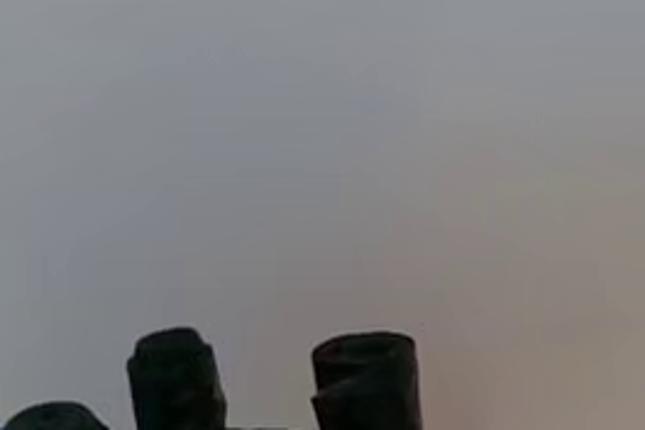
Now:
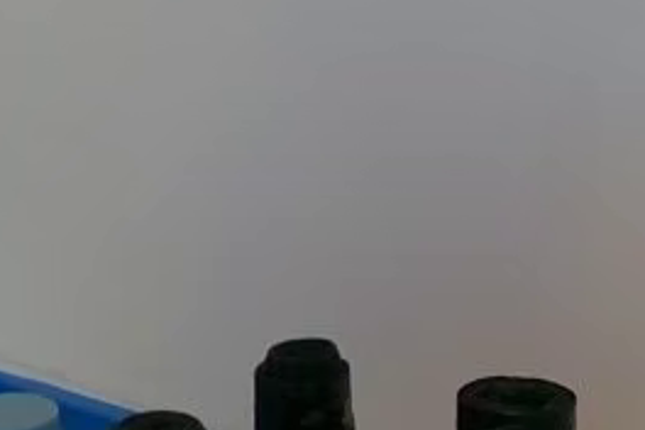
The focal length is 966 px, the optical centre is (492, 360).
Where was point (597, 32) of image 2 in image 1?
[392, 27]
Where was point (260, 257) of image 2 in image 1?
[112, 270]
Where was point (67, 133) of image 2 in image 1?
out of view
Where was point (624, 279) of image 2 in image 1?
[449, 242]
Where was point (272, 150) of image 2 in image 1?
[109, 167]
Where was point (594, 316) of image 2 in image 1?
[429, 278]
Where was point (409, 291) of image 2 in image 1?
[258, 281]
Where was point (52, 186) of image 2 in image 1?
out of view
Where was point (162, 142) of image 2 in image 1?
out of view
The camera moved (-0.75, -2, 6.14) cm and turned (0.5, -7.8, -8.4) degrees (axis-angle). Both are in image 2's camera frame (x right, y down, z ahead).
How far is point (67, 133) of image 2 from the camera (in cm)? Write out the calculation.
In image 1: out of view, so can't triangulate
Estimated depth ≈ 64.0 cm
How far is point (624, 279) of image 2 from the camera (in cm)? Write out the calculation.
In image 1: (449, 242)
Lens distortion: small
Corrected for the turn = (449, 242) rotated by (-0.5, 7.8, 8.4) degrees = (597, 255)
Shift in x = 597 − 624 = -27 px
Pixels from centre = 597 − 492 = 105 px
Depth = (focal length × move right − pixels from centre × move ahead) ÷ shift = (966 × (-0.75) − 105 × 6.14) ÷ (-27) = (-724.5 − 644.7) ÷ (-27) = -1369.2 ÷ (-27) = 50.7 cm
